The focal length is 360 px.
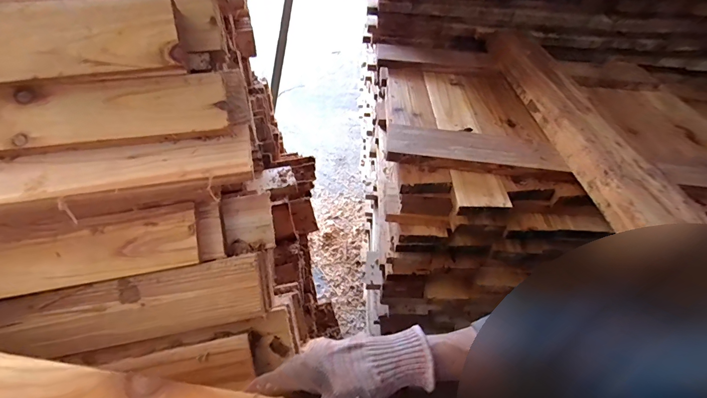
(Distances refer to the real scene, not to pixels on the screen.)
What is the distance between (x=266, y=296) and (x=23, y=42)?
36.0cm

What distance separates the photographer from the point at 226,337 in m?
0.424

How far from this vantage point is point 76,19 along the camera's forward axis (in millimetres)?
365

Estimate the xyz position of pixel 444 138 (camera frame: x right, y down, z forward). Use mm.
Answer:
(136, -91, 542)

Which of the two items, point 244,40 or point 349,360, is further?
point 244,40

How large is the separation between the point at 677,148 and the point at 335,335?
2.264ft

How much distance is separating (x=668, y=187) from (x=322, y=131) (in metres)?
2.225

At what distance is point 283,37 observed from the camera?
4.915 feet

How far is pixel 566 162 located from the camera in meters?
0.509

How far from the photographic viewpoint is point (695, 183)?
0.502 meters

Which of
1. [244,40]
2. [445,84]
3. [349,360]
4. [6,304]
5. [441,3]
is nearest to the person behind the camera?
[349,360]

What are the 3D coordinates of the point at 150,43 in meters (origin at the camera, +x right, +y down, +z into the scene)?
(-0.215, -0.165, 0.383)

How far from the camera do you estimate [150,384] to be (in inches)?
12.05

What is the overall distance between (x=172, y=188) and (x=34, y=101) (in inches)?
6.59

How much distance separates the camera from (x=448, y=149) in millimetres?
521

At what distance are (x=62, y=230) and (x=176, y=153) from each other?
15.1 centimetres

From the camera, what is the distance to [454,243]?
546 mm

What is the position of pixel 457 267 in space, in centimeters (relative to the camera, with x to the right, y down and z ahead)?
(16.4, 10.8, 56.7)

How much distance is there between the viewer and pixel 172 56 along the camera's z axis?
387 millimetres

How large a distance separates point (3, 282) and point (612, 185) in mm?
696

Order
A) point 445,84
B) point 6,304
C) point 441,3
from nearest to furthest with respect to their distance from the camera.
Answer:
point 6,304, point 445,84, point 441,3

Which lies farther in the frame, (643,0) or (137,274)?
(643,0)

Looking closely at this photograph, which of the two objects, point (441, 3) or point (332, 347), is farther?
point (441, 3)
